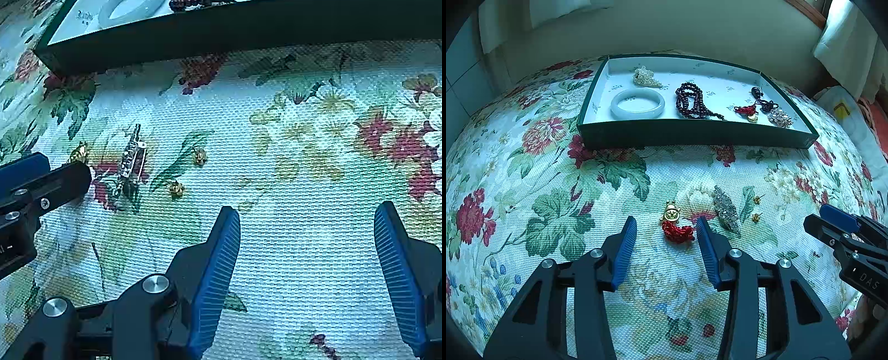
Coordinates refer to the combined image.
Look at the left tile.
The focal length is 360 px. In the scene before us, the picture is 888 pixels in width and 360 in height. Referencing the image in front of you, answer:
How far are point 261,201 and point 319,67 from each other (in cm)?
7.8

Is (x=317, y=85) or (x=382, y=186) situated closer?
(x=382, y=186)

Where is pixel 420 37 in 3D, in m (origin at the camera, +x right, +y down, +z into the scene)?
(0.104, -0.074, 0.156)

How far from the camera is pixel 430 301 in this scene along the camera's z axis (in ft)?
0.22

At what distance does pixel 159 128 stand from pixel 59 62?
0.410 feet

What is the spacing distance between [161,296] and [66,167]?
0.12 meters

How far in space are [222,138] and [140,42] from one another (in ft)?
0.29

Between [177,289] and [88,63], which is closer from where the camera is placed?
[177,289]

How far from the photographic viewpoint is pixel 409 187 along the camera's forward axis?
5.14 inches

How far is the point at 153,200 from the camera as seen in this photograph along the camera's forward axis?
181 mm

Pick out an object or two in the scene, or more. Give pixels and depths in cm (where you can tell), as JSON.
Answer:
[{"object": "rhinestone clip", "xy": [130, 164], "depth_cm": 18.8}, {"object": "gold charm", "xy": [78, 153]}]

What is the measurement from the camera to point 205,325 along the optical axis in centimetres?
7.8

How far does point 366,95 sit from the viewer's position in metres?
0.16

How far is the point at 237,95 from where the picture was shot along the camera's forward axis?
188 millimetres

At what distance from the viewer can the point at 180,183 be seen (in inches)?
6.92

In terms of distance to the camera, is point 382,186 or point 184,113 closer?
point 382,186

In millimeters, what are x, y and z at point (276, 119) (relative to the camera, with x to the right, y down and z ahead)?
(27, -29, 171)

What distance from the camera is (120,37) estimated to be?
8.32 inches
